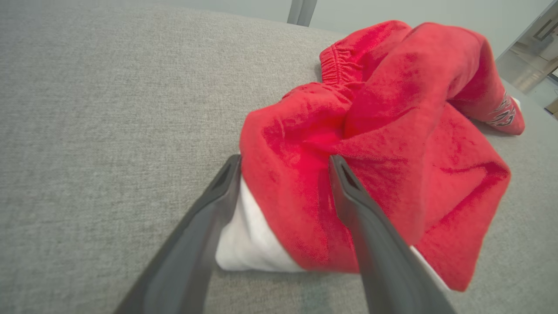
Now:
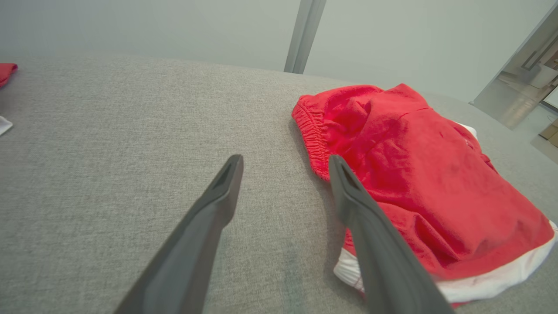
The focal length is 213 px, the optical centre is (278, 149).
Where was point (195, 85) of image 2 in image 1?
[179, 31]
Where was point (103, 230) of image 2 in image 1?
[49, 218]
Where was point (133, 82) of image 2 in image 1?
[99, 26]
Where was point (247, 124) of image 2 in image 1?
[246, 79]
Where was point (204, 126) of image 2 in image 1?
[190, 80]
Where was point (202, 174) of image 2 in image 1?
[187, 142]
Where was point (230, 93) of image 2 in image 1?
[223, 41]
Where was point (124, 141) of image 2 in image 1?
[83, 99]
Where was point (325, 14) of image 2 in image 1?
out of view
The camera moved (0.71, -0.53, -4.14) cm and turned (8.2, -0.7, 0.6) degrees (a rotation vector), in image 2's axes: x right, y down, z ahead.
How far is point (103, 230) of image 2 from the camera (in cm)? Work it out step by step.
Same point in image 1: (49, 218)
Lens distortion: too large to triangulate
Depth by eye ≈ 12.5 cm
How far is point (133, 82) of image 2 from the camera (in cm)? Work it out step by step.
Same point in image 1: (99, 26)
Lens distortion: too large to triangulate
Depth by eye ≈ 24.2 cm
